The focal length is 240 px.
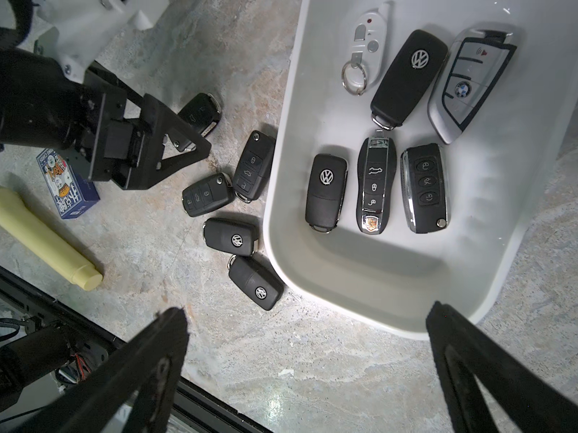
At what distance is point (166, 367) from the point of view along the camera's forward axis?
3.61 inches

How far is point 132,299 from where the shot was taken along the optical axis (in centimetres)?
34.2

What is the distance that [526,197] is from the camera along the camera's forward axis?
0.14 m

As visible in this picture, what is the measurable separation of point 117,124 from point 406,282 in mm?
266

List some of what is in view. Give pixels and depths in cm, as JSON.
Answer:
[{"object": "white storage box", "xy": [384, 311], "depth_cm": 18.2}]

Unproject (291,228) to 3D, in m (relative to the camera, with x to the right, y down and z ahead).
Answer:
(0.004, 0.011, 0.225)

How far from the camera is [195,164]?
293 millimetres

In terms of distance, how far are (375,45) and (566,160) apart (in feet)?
0.57

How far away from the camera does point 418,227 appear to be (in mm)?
196

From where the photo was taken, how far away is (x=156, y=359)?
0.279 feet

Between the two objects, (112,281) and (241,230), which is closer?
(241,230)

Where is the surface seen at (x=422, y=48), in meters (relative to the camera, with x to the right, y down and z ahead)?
(0.104, -0.121, 0.182)

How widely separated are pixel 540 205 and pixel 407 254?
106mm

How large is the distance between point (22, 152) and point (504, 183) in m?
0.62

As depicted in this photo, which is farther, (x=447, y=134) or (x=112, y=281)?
(x=112, y=281)

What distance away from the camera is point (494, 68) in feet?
0.56

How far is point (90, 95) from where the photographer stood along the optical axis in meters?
0.19

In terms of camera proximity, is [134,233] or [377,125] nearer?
[377,125]
